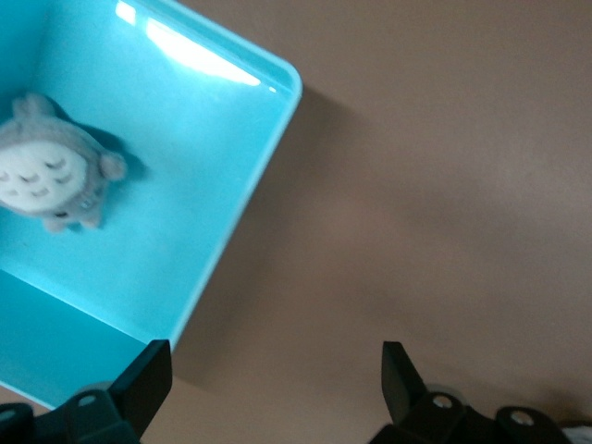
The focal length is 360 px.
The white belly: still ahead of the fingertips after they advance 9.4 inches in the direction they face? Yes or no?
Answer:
no
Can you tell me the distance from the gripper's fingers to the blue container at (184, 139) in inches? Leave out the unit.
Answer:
8.9
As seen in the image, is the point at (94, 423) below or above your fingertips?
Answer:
below
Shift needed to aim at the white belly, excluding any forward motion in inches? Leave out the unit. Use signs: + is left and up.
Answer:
[7.2, 3.5]
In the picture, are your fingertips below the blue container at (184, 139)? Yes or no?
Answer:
yes
